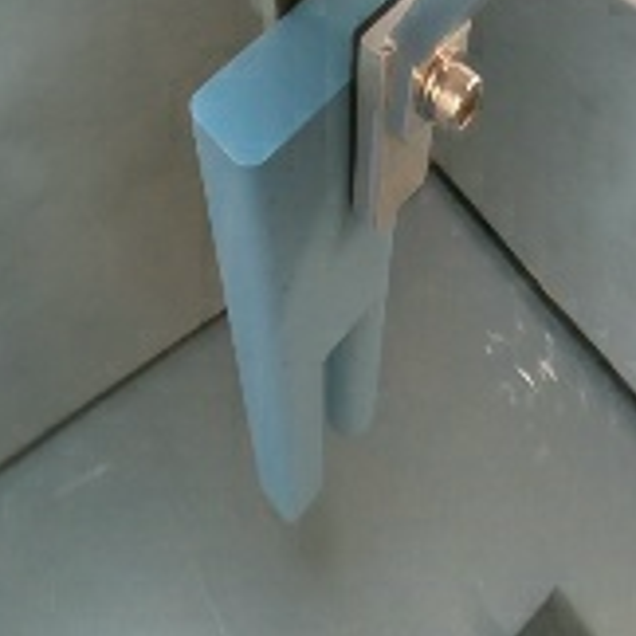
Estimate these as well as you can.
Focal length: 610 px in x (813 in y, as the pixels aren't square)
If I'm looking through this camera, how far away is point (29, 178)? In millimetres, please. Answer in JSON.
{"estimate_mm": 316}
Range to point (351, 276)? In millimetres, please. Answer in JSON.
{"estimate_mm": 175}
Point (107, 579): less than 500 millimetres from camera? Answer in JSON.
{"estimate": true}
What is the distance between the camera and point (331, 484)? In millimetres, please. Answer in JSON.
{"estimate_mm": 342}
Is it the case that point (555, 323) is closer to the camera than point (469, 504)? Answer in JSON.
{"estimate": false}
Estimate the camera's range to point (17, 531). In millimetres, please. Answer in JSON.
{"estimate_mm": 321}
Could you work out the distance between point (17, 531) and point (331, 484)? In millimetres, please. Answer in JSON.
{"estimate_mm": 166}
